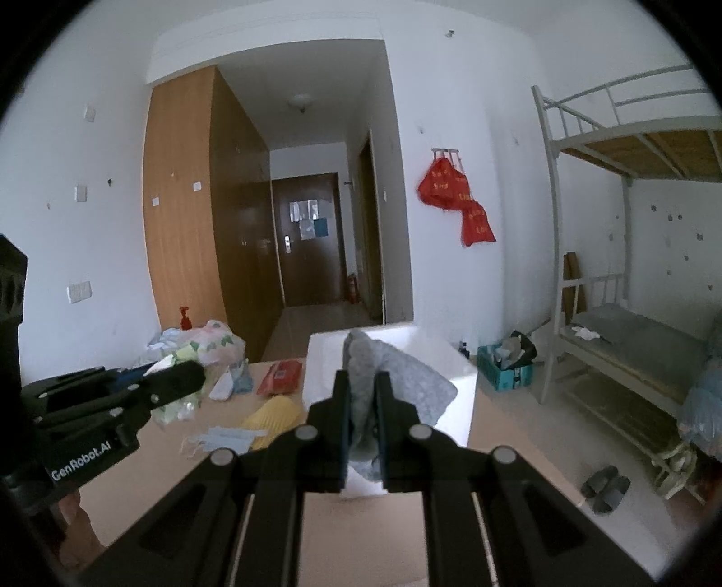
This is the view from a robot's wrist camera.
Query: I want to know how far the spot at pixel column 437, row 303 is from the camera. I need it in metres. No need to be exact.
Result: 1.82
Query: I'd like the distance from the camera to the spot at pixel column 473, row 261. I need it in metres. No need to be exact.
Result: 1.78
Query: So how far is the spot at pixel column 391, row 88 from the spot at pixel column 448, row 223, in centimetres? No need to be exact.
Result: 104
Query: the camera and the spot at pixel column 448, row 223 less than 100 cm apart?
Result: No.
